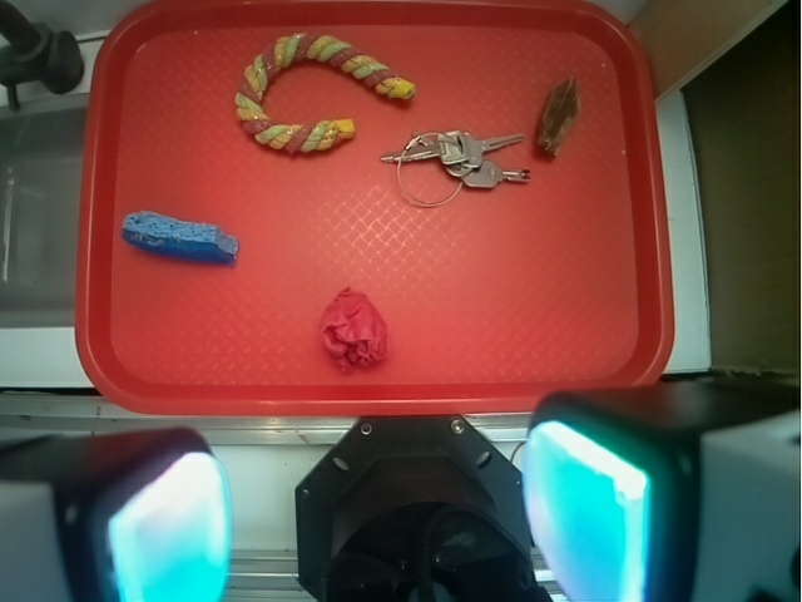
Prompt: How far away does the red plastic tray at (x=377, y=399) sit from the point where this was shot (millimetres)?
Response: 269 millimetres.

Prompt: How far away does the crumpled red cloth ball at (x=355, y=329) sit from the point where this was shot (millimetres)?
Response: 240 millimetres.

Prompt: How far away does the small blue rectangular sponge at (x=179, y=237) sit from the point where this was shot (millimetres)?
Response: 254 millimetres.

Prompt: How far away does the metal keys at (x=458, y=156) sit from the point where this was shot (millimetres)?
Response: 284 millimetres.

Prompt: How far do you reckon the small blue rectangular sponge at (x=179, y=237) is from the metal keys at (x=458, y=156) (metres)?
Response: 0.191 metres.

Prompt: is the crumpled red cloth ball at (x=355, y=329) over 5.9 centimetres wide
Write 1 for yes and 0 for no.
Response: 0

